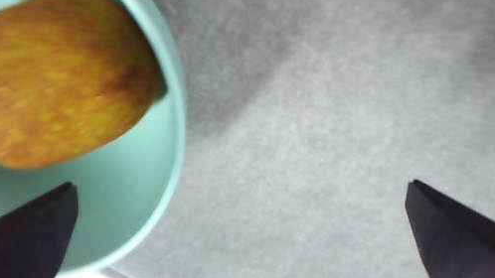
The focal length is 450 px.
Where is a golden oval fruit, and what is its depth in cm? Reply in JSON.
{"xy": [51, 80], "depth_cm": 13.6}
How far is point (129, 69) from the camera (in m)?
0.142
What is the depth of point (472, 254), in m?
0.092
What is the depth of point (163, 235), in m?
0.208
